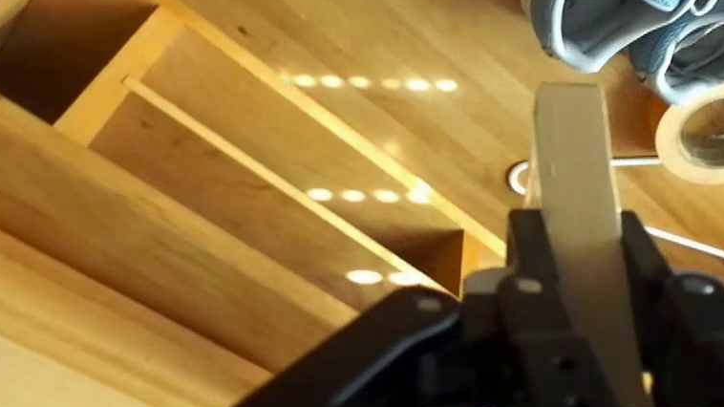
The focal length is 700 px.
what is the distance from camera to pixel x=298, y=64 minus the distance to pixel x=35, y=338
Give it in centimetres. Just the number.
39.6
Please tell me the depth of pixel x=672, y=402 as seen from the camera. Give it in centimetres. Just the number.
11.4
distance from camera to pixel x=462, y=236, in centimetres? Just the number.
55.1
